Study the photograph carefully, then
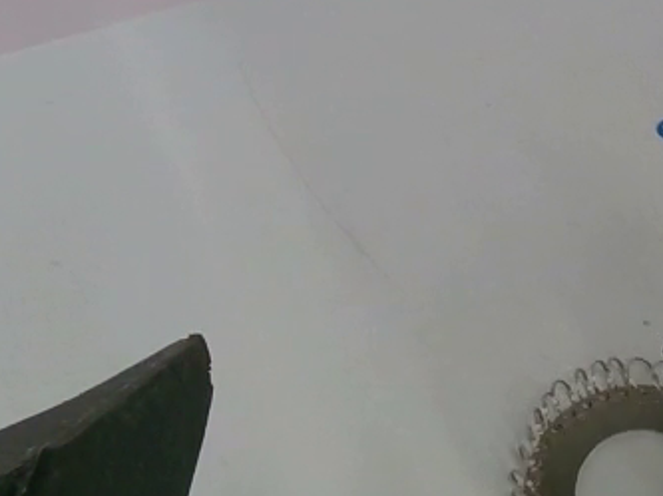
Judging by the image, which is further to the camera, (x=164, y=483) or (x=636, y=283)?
(x=636, y=283)

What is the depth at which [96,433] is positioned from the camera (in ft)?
0.345

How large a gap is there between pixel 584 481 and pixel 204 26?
47.2 centimetres

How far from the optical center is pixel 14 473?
0.292 ft

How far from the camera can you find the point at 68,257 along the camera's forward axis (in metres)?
0.525

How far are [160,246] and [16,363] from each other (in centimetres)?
11.0

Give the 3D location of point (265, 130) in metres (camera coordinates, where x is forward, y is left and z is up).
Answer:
(0.586, 0.047, 0.086)

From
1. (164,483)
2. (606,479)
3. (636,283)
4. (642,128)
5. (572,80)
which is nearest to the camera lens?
(164,483)

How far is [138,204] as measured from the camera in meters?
0.550

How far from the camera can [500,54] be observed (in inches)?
24.55

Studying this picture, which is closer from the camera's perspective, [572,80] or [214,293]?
[214,293]

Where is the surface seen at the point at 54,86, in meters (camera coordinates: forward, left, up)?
(0.632, 0.209, 0.123)

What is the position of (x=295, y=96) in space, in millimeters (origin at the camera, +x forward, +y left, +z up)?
(608, 26, 116)

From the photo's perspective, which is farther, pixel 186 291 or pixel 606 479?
pixel 186 291

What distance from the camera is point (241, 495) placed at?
41.5 cm

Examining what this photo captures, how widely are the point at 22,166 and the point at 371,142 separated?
0.244m

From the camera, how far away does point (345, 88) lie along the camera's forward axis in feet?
1.998

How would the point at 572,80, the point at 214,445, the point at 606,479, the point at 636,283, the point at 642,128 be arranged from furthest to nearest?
the point at 572,80, the point at 642,128, the point at 636,283, the point at 214,445, the point at 606,479

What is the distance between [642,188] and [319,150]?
232 mm

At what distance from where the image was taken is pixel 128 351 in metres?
0.477

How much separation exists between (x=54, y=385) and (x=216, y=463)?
109 millimetres

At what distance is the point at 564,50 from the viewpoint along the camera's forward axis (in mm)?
622

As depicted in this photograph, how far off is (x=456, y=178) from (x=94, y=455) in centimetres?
46.2
